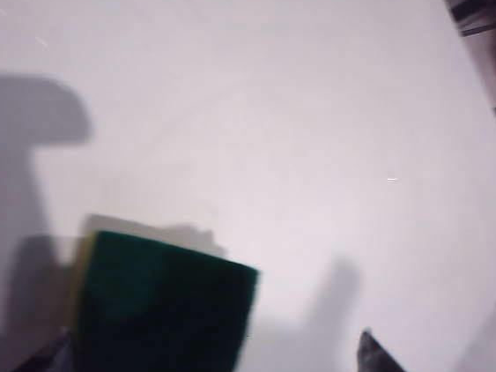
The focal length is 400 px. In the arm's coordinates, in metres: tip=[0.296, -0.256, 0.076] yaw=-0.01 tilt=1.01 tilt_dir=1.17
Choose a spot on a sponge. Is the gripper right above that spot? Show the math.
Sponge: pixel (163, 318)
Spot straight below the gripper: (144, 346)
Offset right in the image ≈ 0.005 m
Offset up in the image ≈ 0.009 m
Image right, in the arm's axes = (cos(yaw), sin(yaw)) = (cos(-0.01), sin(-0.01)) = (1.000, -0.010)
Image up, in the arm's axes = (-sin(yaw), cos(yaw)) = (0.010, 1.000)
Move = offset right × image right + offset up × image up = 0.005 × (1.000, -0.010) + 0.009 × (0.010, 1.000) = (0.005, 0.009) m
Goal = tip + move = (0.296, -0.256) + (0.005, 0.009) = (0.301, -0.247) m
Distance to move = √(0.005² + 0.009²) = 0.010 m
Lined up (within 0.02 m)? 0.010 < 0.02, so yes
